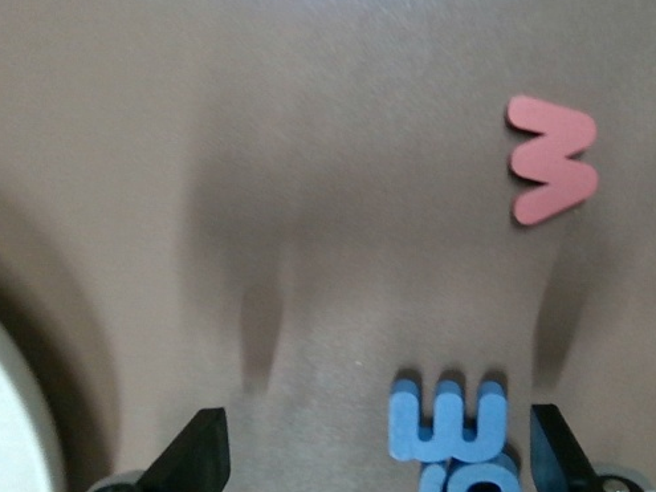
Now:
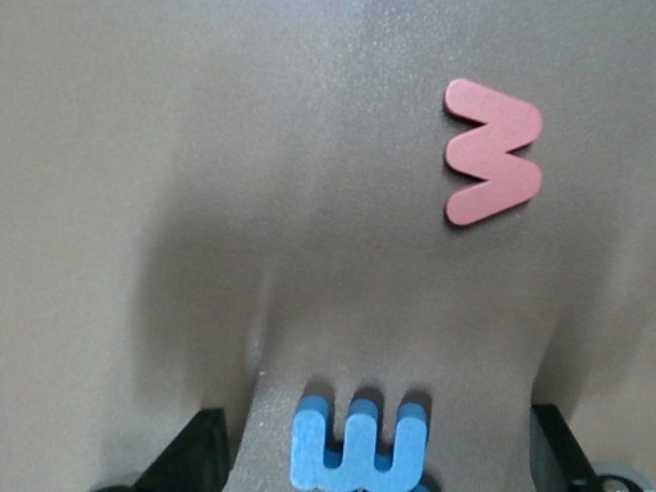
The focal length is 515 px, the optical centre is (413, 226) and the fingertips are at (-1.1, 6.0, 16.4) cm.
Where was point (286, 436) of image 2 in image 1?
[383, 416]
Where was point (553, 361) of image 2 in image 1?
[614, 338]
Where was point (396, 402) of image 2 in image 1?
[477, 381]
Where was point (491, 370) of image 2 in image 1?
[559, 350]
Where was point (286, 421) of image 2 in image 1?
[382, 402]
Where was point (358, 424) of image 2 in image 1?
[446, 402]
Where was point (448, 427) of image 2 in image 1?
[524, 401]
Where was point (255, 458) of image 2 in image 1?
[355, 436]
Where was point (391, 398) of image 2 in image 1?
[472, 378]
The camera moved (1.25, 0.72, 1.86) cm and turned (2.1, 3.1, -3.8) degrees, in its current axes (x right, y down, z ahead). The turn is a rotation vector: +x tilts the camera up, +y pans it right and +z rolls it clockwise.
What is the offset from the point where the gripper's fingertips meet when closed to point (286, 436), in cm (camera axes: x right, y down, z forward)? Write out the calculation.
In image 1: (383, 416)
Lens distortion: small
Corrected for the turn = (383, 416) rotated by (-2.1, -3.1, 3.8) degrees = (341, 435)
Parallax in x = 341 - 286 = 55 px
Pixels from centre = 341 - 413 = -72 px
Depth = (focal length * move right - pixels from centre * move ahead) / parallax = (515 * 1.25 - (-72) * 1.86) / 55 = (643.75 - (-133.92)) / 55 = 777.67 / 55 = 14.1 cm
Right of the camera = (x - centre x) * depth / focal length = (286 - 413) * 14.1 / 515 = -3.5 cm
Down from the camera = (y - centre y) * depth / focal length = (436 - 226) * 14.1 / 515 = 5.7 cm
Offset = (right, down, depth) - fingertips = (-3.5, 5.7, 14.1) - (-1.1, 6.0, 16.4) = (-2.4, -0.3, -2.3) cm
If I closed now, would that point be between the fingertips? maybe
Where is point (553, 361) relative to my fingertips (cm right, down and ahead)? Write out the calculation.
In image 1: (614, 338)
Lens distortion: small
Corrected for the turn = (614, 338) rotated by (-2.1, -3.1, 3.8) degrees = (576, 368)
Parallax in x = 576 - 553 = 23 px
Pixels from centre = 576 - 413 = 163 px
Depth = (focal length * move right - pixels from centre * move ahead) / parallax = (515 * 1.25 - 163 * 1.86) / 23 = (643.75 - 303.18) / 23 = 340.57 / 23 = 14.8 cm
Right of the camera = (x - centre x) * depth / focal length = (553 - 413) * 14.8 / 515 = 4.0 cm
Down from the camera = (y - centre y) * depth / focal length = (361 - 226) * 14.8 / 515 = 3.9 cm
Offset = (right, down, depth) - fingertips = (4.0, 3.9, 14.8) - (-1.1, 6.0, 16.4) = (5.1, -2.1, -1.6) cm
If I closed now, would that point be between the fingertips? no
